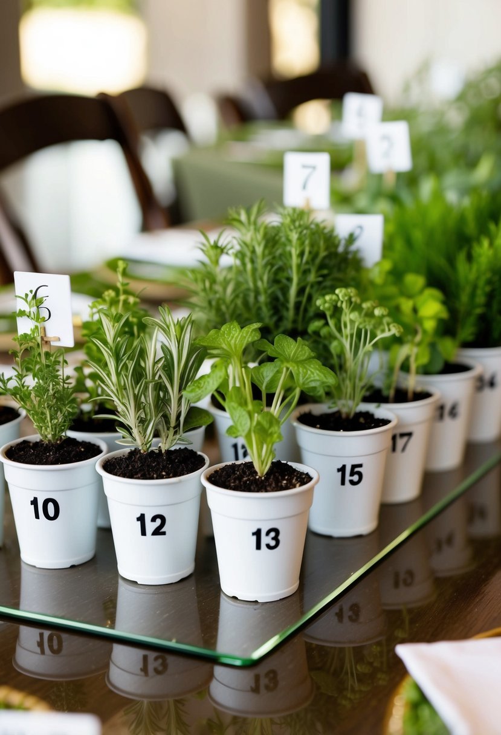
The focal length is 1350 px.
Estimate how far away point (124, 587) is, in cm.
97.7
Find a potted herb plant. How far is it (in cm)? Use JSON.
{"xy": [258, 483], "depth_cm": 94.4}
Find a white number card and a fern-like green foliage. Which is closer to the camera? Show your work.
White number card: pixel (50, 305), depth ≈ 100.5 cm
Fern-like green foliage: pixel (269, 271), depth ≈ 111.0 cm
Comparison: 100.5 < 111.0
Closer: white number card
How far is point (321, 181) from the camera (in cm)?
121.9
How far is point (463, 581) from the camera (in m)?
1.004
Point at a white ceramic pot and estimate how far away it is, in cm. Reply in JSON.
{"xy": [259, 537], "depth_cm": 93.5}
